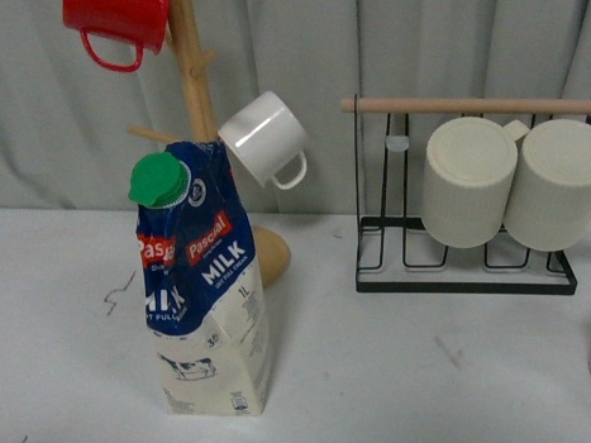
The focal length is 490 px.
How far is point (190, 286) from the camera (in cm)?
32.1
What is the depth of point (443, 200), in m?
0.428
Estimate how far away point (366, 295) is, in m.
0.515
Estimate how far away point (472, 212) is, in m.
0.428
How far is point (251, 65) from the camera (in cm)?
50.8
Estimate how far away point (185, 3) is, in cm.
39.2
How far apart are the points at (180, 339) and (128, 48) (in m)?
0.246
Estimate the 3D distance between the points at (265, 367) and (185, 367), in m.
0.075
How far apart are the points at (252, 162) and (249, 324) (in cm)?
18.4
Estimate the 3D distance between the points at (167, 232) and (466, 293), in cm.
35.8
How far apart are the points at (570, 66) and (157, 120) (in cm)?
43.7
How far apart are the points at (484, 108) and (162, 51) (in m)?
0.299
